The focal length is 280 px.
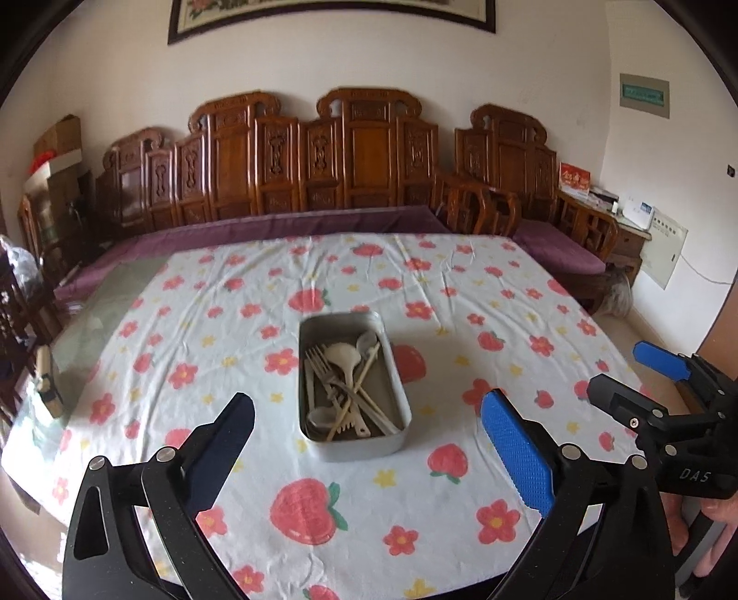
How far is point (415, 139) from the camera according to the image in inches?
47.90

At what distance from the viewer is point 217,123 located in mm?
1052

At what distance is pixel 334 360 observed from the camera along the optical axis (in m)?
0.388

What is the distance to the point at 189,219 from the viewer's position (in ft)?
4.090

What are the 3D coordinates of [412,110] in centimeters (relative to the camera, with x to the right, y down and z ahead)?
(21.7, -101.6, 113.9)

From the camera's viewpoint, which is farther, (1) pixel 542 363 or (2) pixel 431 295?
(2) pixel 431 295

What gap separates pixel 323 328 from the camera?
0.435 meters

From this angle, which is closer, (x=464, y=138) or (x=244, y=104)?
(x=244, y=104)

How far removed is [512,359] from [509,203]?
0.710 m

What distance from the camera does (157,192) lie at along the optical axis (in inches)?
45.25

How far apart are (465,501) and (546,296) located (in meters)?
0.520

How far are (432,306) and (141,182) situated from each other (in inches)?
67.05

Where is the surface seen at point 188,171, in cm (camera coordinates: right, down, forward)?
(-95.4, -75.4, 114.1)

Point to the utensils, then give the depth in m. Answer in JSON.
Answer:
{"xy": [343, 387], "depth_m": 0.365}

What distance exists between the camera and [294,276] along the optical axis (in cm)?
61.1

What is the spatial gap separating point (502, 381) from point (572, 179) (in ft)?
5.663

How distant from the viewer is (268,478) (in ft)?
0.889

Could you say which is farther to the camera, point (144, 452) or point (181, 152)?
point (181, 152)
